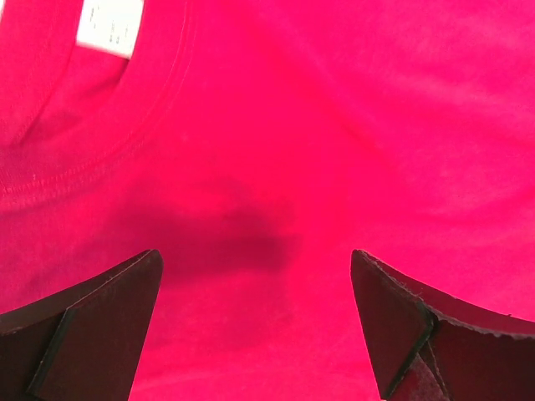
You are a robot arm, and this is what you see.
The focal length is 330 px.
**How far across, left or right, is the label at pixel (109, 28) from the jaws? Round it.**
0.07 metres to the left

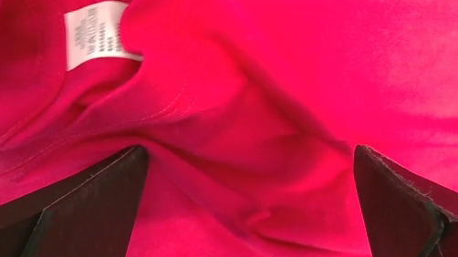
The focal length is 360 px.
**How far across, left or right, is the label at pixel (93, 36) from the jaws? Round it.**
0.06 metres to the left

